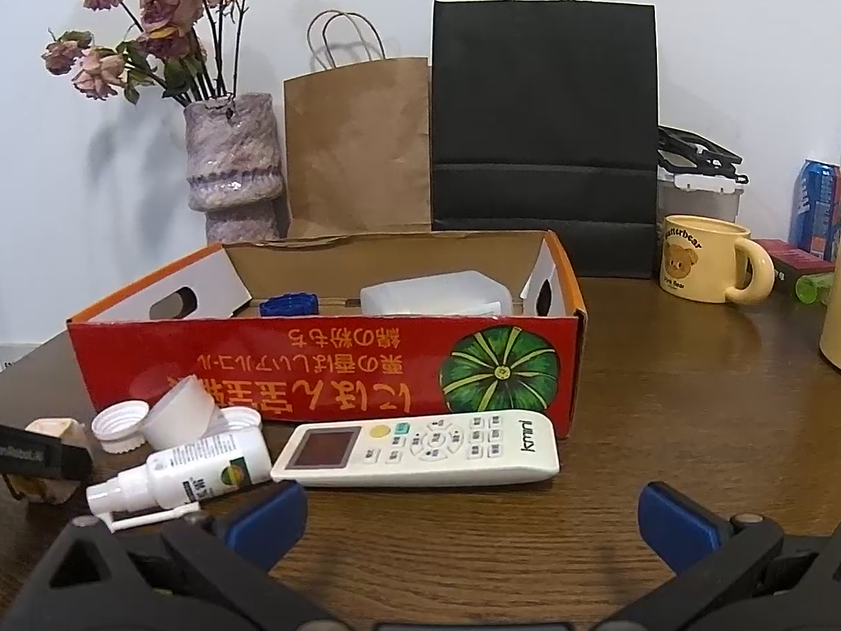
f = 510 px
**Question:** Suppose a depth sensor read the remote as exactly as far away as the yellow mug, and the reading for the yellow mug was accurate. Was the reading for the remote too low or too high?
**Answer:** too high

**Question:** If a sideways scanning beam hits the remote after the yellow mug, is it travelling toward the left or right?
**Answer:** left

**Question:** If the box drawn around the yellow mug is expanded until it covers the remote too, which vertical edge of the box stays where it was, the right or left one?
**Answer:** right

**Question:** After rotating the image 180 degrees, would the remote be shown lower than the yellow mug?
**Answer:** no

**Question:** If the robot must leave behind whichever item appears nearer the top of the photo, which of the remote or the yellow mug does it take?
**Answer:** the remote

